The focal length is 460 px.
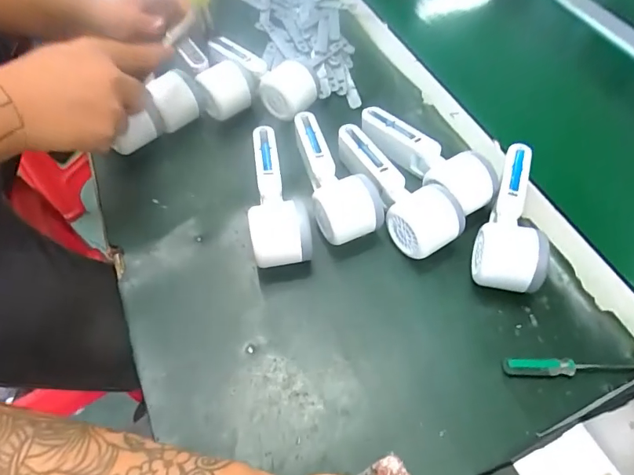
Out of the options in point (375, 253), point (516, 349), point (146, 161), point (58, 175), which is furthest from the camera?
point (58, 175)

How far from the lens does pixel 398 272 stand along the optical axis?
44.5 cm

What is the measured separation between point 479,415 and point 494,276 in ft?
0.396

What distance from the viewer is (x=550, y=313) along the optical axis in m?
0.422

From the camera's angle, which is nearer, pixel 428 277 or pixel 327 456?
pixel 327 456

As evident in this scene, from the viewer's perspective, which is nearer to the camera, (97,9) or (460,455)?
(460,455)

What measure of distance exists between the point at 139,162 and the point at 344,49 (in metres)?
0.321

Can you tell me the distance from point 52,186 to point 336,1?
92.6cm

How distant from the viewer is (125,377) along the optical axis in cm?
53.9

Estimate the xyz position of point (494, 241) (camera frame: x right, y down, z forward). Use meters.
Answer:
(0.164, 0.004, 0.421)

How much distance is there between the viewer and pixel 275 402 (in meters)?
0.375

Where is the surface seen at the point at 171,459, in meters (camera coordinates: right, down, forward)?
(-0.091, 0.140, 0.287)

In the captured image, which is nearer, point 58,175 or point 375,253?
point 375,253

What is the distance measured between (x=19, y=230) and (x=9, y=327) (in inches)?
6.27

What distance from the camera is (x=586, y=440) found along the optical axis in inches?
11.18

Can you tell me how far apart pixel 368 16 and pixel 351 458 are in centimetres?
66.1

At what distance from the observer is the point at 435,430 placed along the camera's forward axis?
361 mm

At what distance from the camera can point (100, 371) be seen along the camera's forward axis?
0.528m

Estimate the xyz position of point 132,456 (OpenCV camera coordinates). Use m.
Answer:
(-0.115, 0.137, 0.286)

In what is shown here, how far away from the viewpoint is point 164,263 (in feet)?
1.449

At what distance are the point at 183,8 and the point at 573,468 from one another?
55.9 cm

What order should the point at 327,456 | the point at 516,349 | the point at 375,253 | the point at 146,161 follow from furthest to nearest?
the point at 146,161 → the point at 375,253 → the point at 516,349 → the point at 327,456

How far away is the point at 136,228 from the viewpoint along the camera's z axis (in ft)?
1.537
